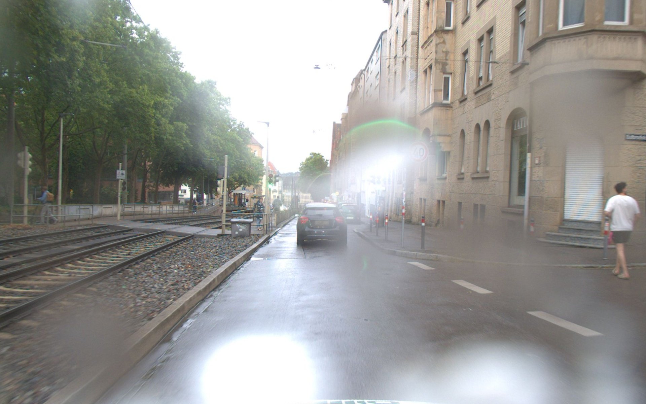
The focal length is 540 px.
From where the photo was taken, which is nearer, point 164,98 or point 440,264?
point 440,264

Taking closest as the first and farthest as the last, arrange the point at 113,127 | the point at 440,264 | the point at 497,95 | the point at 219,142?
the point at 440,264 → the point at 497,95 → the point at 113,127 → the point at 219,142

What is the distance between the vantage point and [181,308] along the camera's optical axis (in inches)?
279

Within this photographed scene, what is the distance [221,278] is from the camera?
985 centimetres

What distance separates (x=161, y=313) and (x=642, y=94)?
13.1 meters

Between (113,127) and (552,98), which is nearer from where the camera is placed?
(552,98)

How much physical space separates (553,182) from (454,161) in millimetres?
10542

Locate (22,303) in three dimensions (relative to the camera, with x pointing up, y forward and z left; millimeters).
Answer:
(-1624, 8804, 4953)

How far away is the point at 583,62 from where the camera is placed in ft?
45.1

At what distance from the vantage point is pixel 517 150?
19024 millimetres

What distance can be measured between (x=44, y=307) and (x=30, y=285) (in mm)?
2596

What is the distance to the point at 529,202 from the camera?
58.5ft

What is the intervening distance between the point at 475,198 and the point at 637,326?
15.9m

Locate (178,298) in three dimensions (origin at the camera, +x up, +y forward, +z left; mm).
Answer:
(-1369, 7822, 2161)

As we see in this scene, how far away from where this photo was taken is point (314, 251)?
17231 mm

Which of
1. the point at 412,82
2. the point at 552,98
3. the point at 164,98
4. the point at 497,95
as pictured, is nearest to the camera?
the point at 552,98

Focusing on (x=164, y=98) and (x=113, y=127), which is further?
(x=164, y=98)

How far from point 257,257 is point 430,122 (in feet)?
48.6

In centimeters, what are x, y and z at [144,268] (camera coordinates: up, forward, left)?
(-158, 1288, 436)

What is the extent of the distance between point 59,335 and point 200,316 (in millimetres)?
1779

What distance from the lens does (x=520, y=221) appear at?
1751 centimetres

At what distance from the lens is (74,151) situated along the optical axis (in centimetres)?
6198

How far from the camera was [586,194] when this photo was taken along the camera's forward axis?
1511cm
